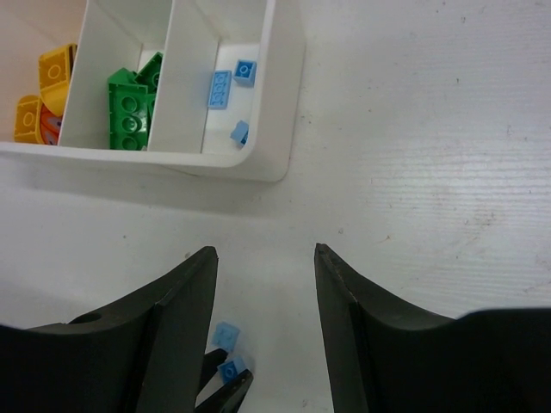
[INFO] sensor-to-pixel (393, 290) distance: 0.227m
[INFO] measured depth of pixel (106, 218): 0.318m
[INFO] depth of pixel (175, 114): 0.245m
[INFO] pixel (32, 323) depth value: 0.334m
